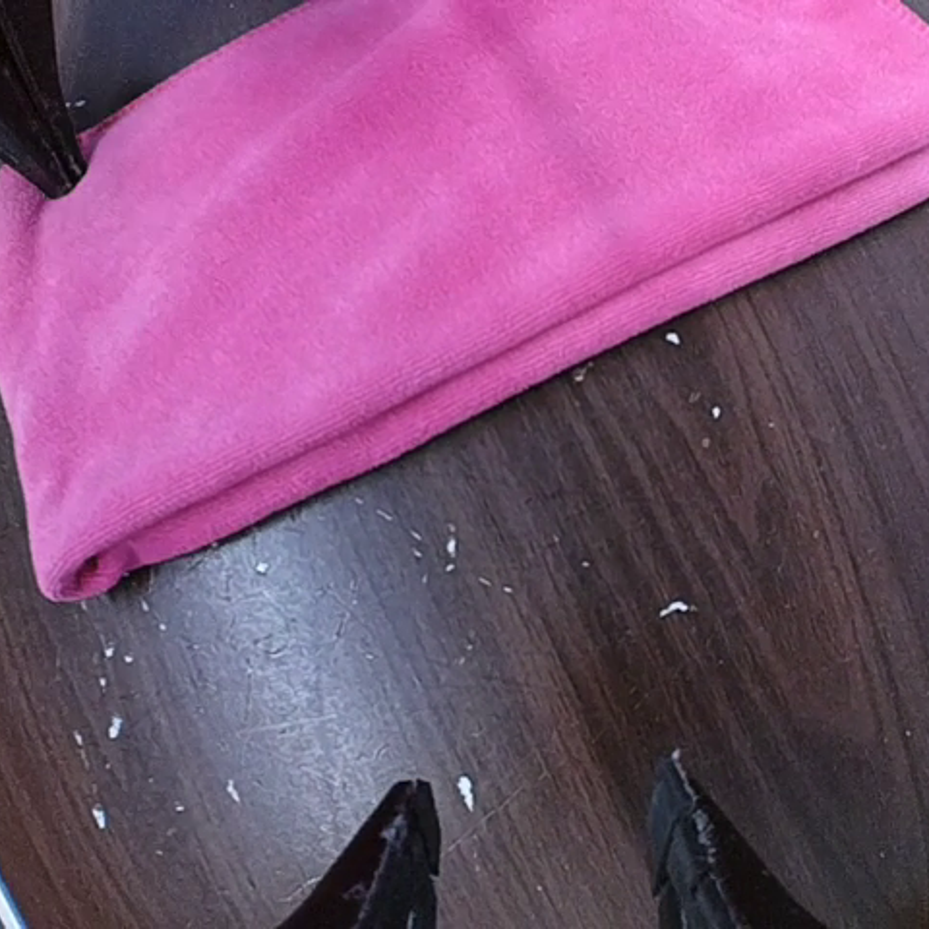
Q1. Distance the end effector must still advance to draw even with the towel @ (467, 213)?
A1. 10.1 centimeters.

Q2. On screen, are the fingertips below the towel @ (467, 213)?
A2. Yep.

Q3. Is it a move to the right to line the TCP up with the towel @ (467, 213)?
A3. Nope.

